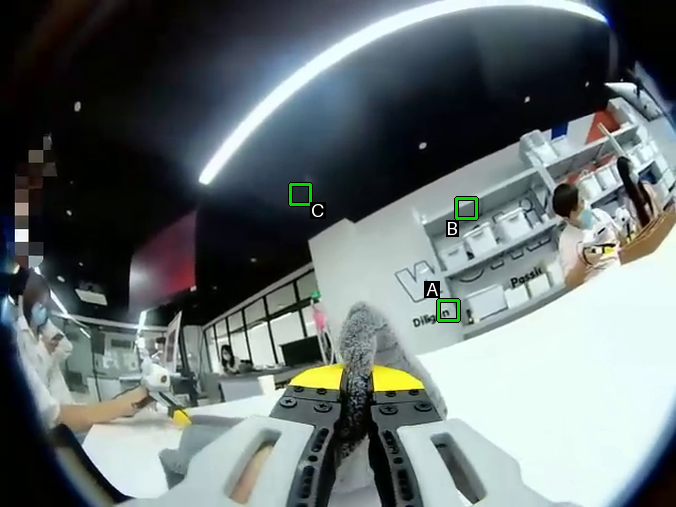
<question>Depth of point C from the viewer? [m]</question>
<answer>Looking through the camera, point C is about 2.67 m away.</answer>
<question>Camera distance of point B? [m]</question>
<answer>From the viewpoint of this photo, point B is 2.07 m away.</answer>
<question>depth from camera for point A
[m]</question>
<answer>The estimated depth of point A from the camera is 2.46 m.</answer>
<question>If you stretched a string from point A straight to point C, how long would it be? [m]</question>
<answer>The Euclidean distance from point A to point C measures 2.31 m.</answer>
